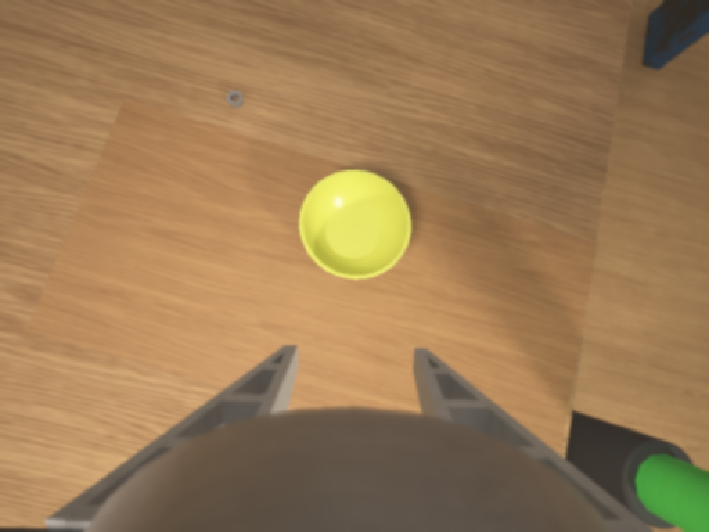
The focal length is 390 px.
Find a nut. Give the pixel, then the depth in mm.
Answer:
[233,96], 457 mm

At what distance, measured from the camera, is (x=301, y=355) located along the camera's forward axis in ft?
1.390

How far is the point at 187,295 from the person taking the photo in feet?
1.384

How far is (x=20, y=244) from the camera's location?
0.414 metres

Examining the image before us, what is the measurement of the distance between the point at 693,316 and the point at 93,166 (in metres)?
1.607

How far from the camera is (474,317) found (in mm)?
448

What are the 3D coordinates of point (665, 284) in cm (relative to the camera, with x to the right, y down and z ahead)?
(99.1, 6.0, 125.1)

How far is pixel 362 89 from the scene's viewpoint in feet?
1.565

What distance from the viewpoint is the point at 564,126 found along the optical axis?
0.495 meters

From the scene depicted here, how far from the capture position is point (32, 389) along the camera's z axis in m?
0.394

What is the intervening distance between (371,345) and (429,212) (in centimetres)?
16.8

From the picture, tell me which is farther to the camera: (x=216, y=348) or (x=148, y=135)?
(x=148, y=135)

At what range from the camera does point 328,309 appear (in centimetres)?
43.4

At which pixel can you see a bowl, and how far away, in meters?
[355,225], 0.447 meters

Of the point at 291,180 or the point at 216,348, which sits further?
the point at 291,180

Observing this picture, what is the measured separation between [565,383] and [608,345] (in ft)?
3.071

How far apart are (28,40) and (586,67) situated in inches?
26.66

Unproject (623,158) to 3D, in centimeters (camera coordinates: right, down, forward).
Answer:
(89.6, -35.7, 130.5)
